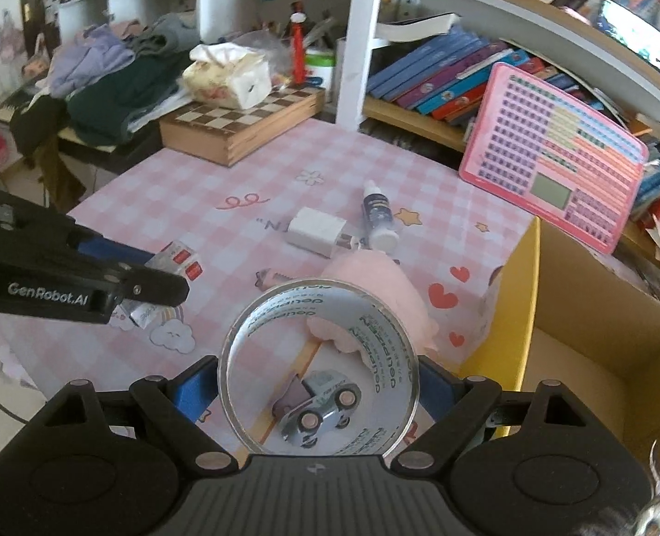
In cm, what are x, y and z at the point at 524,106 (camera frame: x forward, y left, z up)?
(45.2, -32.0, 26.4)

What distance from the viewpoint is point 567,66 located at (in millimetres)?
497

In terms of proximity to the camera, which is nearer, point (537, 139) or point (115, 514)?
point (115, 514)

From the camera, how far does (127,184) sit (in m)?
0.42

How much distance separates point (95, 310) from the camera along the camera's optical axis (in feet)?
0.36

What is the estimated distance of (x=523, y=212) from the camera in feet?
1.64

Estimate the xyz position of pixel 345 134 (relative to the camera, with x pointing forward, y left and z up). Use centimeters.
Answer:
(58.2, -2.9, 23.8)

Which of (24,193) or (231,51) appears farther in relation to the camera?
(24,193)

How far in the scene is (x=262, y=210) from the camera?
40.8 centimetres

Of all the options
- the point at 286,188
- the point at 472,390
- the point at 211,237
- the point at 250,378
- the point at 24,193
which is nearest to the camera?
the point at 472,390

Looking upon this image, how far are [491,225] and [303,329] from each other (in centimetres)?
32.1

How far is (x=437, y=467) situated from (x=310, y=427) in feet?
0.55

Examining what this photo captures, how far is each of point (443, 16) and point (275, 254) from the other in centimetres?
47.3

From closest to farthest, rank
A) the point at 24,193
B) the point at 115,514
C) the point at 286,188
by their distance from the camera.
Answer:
the point at 115,514 < the point at 286,188 < the point at 24,193

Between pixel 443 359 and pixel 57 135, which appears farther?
pixel 57 135

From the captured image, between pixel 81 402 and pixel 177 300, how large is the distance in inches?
4.76

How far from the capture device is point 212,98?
482mm

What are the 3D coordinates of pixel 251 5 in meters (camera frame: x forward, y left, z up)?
(0.725, 0.204, 0.725)

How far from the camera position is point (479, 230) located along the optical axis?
44.4cm

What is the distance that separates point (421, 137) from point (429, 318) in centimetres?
46.7

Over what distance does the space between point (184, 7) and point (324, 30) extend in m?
0.63

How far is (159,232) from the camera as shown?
1.187ft

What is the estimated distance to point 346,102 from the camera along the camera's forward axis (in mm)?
569
